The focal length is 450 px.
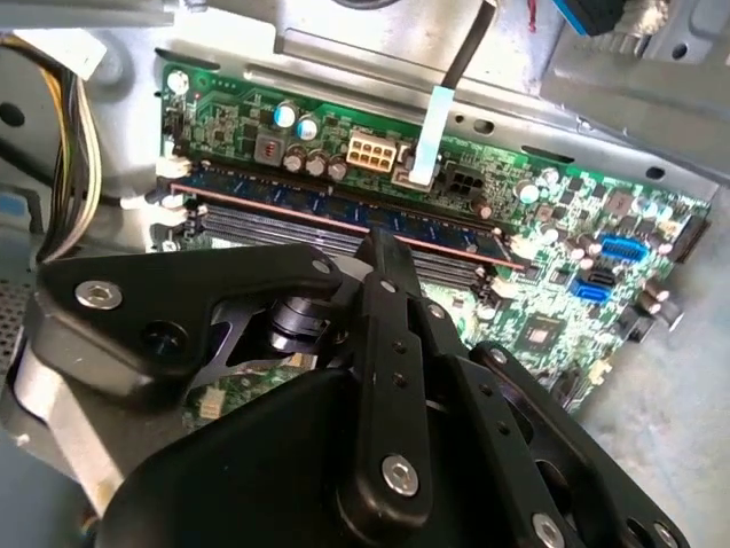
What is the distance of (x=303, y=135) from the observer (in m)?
0.179

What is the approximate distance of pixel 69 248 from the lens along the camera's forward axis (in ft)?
0.657

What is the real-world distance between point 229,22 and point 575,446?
0.180 meters

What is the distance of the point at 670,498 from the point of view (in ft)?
0.672

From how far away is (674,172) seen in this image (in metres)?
0.209

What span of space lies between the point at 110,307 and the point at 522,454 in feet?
0.234

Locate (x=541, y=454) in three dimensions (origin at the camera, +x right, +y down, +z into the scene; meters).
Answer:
(0.039, 0.040, 0.100)

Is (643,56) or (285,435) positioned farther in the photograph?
(643,56)

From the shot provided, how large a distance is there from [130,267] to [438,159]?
0.437 feet

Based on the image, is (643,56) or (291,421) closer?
(291,421)

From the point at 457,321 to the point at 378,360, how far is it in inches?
6.18

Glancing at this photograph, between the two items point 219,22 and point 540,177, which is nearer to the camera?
point 219,22

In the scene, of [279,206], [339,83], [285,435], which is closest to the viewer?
[285,435]

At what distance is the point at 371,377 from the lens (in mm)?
81

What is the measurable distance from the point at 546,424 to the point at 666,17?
108 mm

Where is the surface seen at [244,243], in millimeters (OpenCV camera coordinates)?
(-55, -14, 206)

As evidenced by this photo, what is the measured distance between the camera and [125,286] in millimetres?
75

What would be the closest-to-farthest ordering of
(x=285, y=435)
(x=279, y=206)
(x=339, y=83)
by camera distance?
(x=285, y=435) < (x=279, y=206) < (x=339, y=83)

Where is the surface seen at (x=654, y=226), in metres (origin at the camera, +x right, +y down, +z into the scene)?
(0.135, -0.022, 0.209)

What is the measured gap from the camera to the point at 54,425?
6.7 cm

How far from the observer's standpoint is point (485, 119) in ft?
0.650

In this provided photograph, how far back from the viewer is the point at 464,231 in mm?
193

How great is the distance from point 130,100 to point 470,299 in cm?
17.9
